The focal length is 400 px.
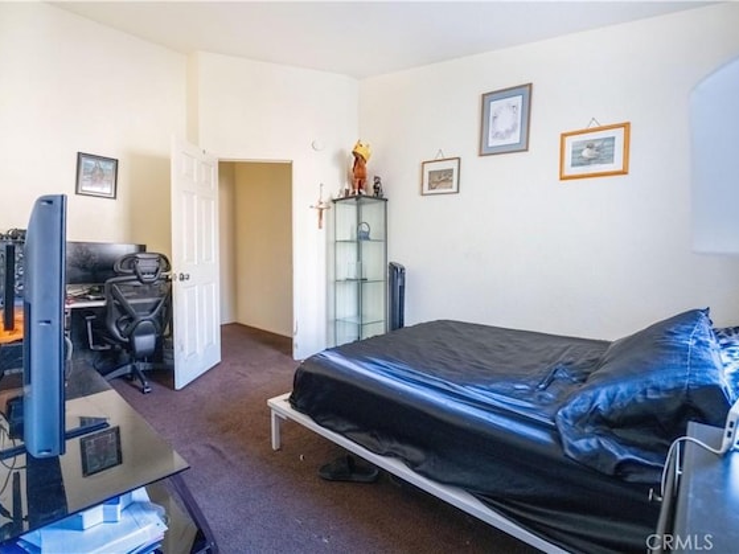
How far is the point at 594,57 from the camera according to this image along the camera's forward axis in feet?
9.15

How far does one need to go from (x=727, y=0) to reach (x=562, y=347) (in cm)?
229

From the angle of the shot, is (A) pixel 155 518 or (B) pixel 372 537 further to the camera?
(B) pixel 372 537

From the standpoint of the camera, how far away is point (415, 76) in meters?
3.65

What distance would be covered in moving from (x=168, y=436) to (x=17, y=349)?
0.88 metres

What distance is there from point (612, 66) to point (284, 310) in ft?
13.1

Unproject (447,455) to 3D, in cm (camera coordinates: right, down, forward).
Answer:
(29, 66, 148)

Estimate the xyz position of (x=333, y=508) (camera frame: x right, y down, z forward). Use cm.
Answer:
(-15, 99, 172)

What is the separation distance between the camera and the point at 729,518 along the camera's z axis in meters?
0.57

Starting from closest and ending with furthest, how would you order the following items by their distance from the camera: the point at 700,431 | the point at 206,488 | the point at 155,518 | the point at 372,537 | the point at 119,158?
the point at 700,431 < the point at 155,518 < the point at 372,537 < the point at 206,488 < the point at 119,158

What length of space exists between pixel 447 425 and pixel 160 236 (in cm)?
326

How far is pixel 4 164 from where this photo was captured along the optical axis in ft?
9.34

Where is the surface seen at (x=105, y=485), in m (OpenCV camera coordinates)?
(-0.66, 0.52, 1.02)

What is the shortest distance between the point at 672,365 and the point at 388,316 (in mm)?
2741

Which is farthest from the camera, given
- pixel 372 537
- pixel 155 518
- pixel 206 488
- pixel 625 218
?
pixel 625 218

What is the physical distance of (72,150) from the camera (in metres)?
3.15

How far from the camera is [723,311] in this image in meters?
2.44

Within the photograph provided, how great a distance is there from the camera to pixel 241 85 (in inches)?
143

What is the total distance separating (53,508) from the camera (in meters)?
0.94

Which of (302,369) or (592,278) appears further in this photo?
(592,278)

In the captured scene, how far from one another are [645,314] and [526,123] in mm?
1617

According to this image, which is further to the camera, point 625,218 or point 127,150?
point 127,150

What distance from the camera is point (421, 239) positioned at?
3.70m
